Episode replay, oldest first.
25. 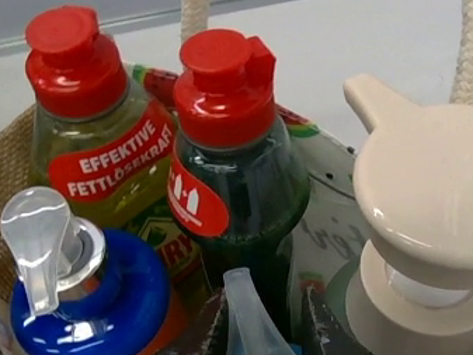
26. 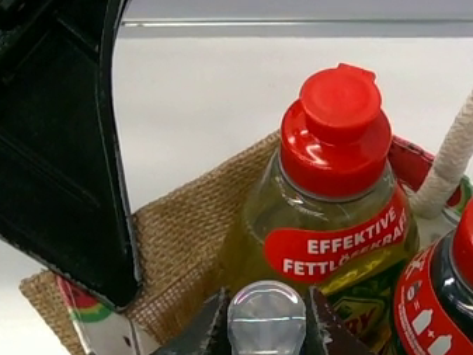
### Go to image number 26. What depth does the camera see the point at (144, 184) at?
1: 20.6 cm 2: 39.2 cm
2

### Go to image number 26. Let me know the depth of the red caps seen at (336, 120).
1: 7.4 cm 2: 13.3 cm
2

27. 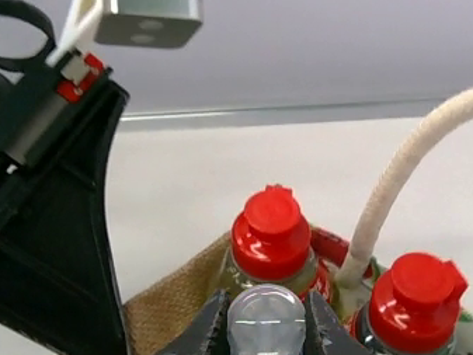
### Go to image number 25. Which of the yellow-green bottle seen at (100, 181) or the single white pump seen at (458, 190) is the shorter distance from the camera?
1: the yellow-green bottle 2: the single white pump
2

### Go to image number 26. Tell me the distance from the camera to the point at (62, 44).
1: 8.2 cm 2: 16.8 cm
2

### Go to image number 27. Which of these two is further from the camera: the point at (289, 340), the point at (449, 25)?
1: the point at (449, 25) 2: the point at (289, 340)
1

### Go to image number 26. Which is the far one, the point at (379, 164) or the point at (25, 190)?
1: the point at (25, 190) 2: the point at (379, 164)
1

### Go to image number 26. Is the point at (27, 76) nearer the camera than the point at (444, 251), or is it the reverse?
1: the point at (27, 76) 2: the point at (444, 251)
2

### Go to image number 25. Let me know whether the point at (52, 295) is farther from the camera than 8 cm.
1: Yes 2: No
1

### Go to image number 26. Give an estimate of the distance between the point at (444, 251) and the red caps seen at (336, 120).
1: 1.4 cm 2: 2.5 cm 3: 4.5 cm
3

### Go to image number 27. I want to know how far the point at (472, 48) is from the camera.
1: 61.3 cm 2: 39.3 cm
1

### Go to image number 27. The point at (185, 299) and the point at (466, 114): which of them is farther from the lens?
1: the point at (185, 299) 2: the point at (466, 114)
1

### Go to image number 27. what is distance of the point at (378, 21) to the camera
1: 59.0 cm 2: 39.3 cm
1

